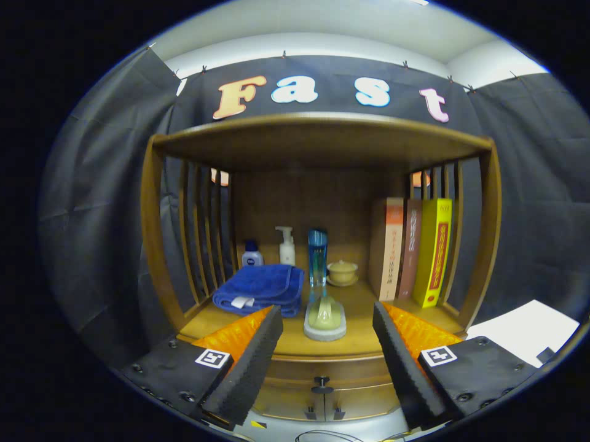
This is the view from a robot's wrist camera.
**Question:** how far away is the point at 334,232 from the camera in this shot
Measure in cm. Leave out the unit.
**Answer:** 58.4

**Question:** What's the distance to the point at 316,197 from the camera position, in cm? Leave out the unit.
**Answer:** 58.4

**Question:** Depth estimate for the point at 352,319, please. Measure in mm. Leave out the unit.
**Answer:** 349

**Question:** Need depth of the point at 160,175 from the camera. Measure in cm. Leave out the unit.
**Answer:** 28.4

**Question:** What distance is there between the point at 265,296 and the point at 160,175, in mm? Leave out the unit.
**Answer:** 334

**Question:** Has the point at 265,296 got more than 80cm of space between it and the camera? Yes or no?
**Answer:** No.

